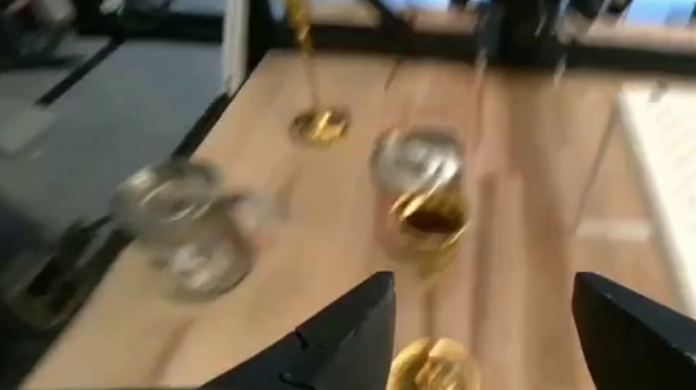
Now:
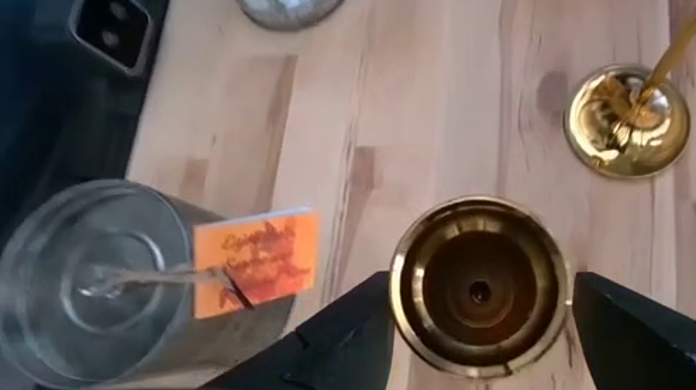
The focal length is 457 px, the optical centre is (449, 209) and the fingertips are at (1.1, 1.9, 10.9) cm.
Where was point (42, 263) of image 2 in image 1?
out of view
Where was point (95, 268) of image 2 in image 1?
out of view
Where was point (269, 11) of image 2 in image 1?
[179, 289]
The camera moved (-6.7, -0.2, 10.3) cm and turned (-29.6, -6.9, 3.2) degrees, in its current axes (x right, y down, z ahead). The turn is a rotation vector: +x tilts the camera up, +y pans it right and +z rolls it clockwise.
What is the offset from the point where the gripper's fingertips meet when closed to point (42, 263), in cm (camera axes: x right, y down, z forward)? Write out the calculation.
Same point in image 1: out of view, so can't triangulate
Depth ~ 16.8 cm
Right of the camera ~ -15.2 cm
Down from the camera ~ 2.0 cm
Offset = (right, down, depth) - fingertips = (-15.2, 2.0, 16.8) - (1.1, 1.9, 10.9) = (-16.3, 0.1, 5.9) cm
Would the fingertips close on that exact spot? no
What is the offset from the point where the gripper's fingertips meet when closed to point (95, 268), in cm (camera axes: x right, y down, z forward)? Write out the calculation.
Same point in image 1: out of view, so can't triangulate
Depth ~ 16.7 cm
Right of the camera ~ -13.2 cm
Down from the camera ~ 2.2 cm
Offset = (right, down, depth) - fingertips = (-13.2, 2.2, 16.7) - (1.1, 1.9, 10.9) = (-14.3, 0.3, 5.8) cm
Would the fingertips close on that exact spot? no
